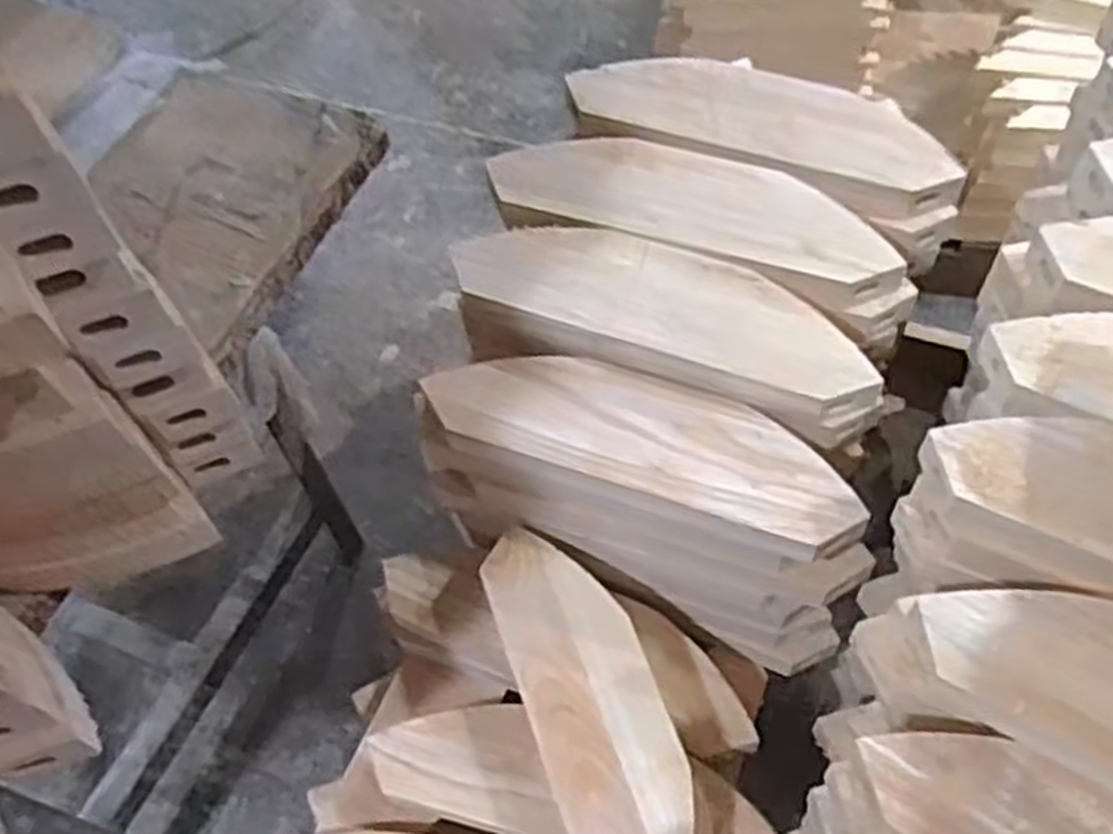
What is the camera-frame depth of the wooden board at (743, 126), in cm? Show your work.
Edge pixels: (571, 73), (960, 198)
Real span across the view ~ 34.0 cm
Apparent span = sqrt((960 - 571)**2 + (198 - 73)**2) = 409 px
Focal length ~ 1010 px
Distance from the camera = focal length * real span / apparent span = 1010 * 34.0 / 409 = 84.0 cm
